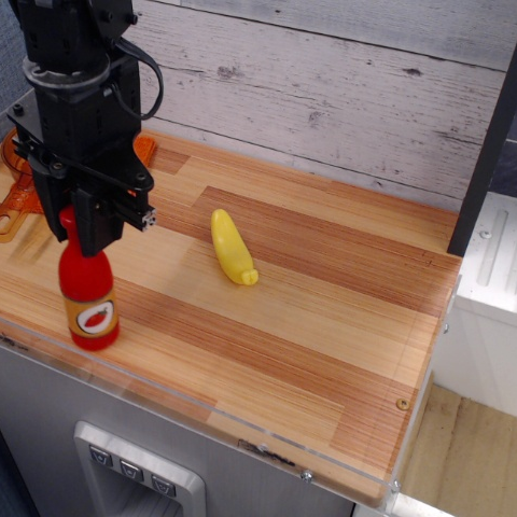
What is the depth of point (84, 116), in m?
0.31
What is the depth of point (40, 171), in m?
0.34
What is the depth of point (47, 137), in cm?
32.7
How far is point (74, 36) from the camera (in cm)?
27.9
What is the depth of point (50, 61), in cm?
29.3
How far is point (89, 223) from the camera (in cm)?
33.9
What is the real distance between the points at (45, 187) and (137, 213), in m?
0.06
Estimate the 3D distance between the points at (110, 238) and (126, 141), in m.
0.06
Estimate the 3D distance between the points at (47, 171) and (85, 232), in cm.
3.7
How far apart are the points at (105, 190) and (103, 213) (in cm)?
1.4
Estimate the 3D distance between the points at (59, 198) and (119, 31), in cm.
10.3
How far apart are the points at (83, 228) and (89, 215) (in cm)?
1.5
